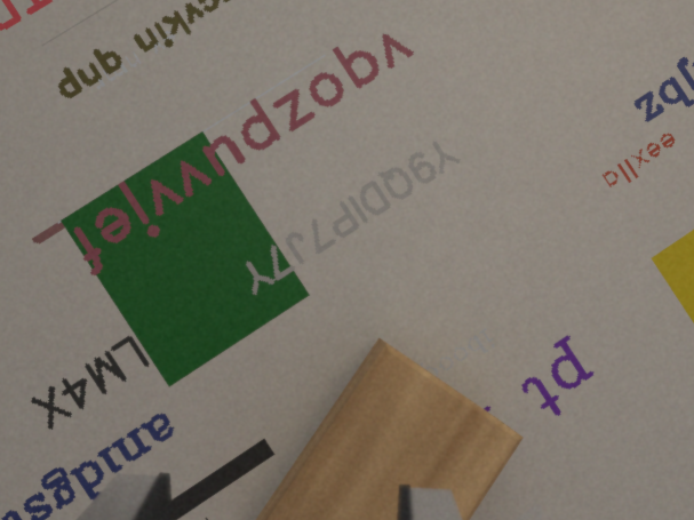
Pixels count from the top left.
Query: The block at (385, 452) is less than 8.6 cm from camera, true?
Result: No
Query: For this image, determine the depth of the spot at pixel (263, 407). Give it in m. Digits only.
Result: 0.164
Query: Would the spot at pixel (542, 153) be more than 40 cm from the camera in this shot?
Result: No
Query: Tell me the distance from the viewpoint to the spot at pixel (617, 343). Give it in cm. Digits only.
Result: 16.7
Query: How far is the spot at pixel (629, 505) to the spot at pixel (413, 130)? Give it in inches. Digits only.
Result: 3.9
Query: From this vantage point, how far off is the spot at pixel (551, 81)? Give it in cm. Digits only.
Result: 17.0
